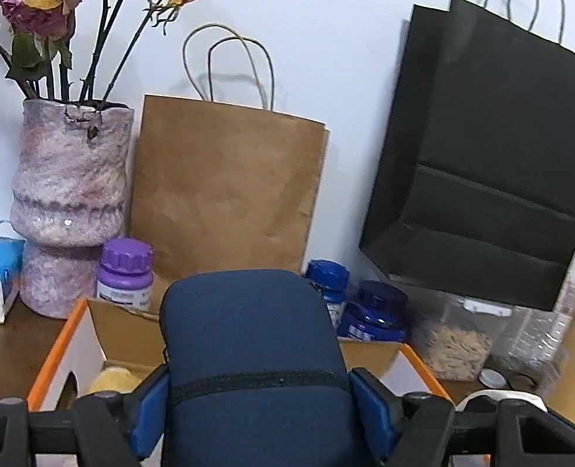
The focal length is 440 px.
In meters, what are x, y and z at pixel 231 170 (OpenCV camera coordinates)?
(-0.059, -0.068, 0.467)

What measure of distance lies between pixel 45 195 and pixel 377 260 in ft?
1.221

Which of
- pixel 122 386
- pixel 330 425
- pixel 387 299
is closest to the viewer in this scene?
pixel 330 425

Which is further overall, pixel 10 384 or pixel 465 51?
pixel 465 51

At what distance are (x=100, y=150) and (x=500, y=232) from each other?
0.451 meters

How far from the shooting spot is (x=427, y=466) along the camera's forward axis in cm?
6.7

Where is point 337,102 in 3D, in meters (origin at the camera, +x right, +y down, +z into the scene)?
(0.064, -0.164, 0.530)

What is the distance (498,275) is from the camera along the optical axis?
1.581 ft

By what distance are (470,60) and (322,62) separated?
18.1cm

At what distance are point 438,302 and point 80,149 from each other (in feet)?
1.448

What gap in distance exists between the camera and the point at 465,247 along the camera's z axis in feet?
1.543

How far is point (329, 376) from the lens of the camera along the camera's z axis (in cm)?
13.1

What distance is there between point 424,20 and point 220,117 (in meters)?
0.272

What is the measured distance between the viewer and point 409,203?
17.83 inches

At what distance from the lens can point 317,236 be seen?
1.891ft

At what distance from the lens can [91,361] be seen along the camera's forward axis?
1.166ft

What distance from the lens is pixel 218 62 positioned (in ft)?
1.643

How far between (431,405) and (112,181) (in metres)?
0.418

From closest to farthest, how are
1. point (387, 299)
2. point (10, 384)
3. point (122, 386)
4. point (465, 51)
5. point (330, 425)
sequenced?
point (330, 425) → point (122, 386) → point (10, 384) → point (465, 51) → point (387, 299)

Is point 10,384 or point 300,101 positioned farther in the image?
point 300,101

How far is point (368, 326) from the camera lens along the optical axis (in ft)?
1.743

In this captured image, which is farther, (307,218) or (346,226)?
(346,226)

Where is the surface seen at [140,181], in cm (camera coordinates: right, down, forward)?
(-16.8, -6.2, 48.3)
